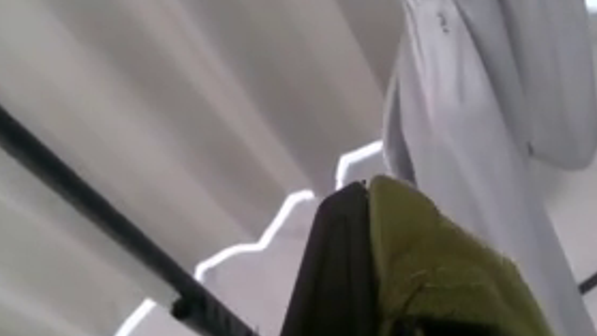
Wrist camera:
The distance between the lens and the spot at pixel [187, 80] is 1254mm.
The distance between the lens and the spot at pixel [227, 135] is 1378mm.
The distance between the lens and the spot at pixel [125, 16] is 1120mm.
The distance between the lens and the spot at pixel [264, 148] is 1437mm.
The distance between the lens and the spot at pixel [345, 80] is 1424mm.
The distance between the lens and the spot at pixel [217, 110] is 1328mm.
